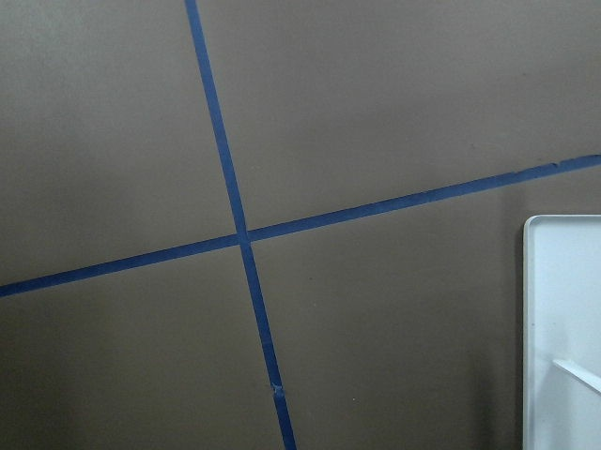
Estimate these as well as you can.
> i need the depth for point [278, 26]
Roughly 372 mm.
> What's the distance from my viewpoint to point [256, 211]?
Roughly 375 mm.
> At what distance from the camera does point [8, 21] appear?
Roughly 391 mm.
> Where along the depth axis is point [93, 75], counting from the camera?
Roughly 385 mm.
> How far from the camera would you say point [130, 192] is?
Roughly 384 mm.
